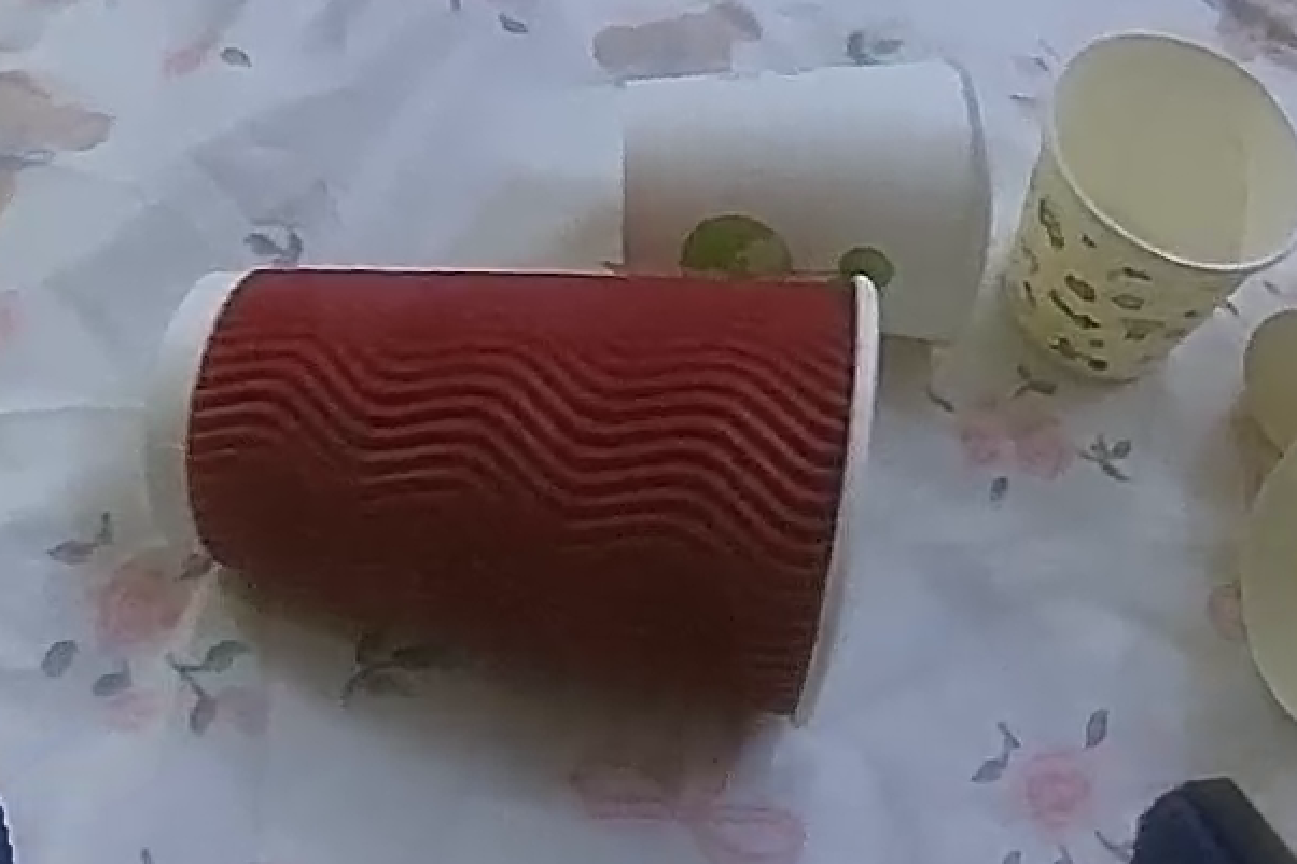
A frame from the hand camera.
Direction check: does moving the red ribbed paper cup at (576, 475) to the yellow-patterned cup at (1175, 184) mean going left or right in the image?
Right
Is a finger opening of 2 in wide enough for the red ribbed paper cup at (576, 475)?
No
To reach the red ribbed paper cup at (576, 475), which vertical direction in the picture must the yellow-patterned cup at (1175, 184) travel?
Down
